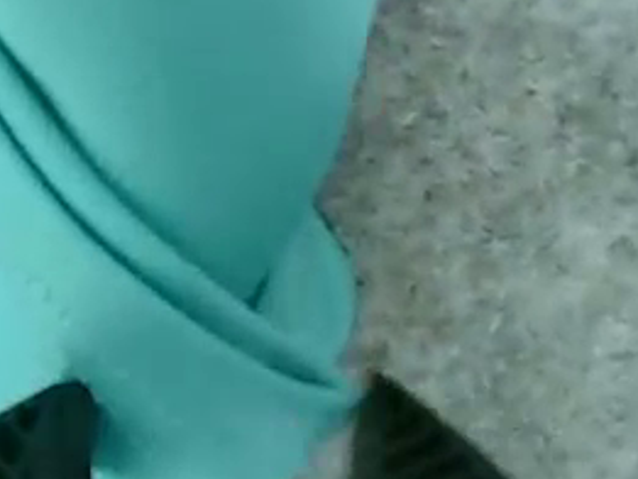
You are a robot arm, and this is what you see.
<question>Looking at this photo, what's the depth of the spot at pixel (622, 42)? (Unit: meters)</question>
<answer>0.153 m</answer>
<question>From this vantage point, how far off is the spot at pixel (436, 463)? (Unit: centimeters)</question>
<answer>11.5 cm</answer>
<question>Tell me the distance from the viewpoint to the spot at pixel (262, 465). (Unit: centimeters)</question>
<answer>14.6 cm</answer>
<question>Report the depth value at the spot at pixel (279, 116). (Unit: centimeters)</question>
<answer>13.6 cm</answer>
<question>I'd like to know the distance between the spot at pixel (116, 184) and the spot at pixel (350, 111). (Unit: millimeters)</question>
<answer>36 mm</answer>
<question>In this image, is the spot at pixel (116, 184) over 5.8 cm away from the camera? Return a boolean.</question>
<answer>true</answer>
